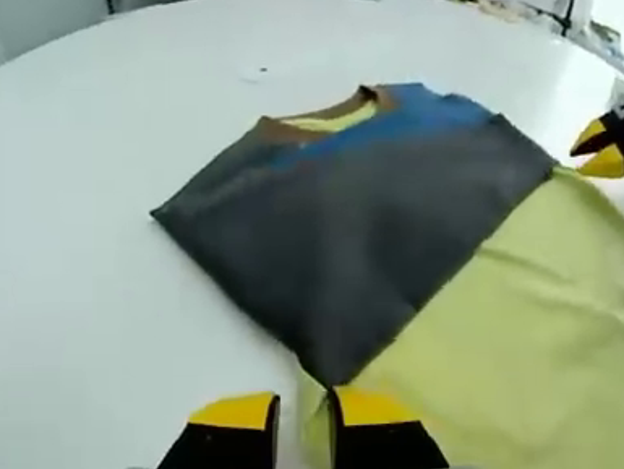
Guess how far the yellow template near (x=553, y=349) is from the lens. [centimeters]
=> Around 15.7 cm.
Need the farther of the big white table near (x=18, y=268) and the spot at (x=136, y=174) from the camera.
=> The spot at (x=136, y=174).
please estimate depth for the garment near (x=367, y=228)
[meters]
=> Around 0.199 m.
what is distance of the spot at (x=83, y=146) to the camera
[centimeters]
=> Around 25.3 cm.
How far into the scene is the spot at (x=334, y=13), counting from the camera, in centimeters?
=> Around 60.5 cm.
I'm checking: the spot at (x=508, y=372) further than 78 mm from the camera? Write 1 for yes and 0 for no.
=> 1
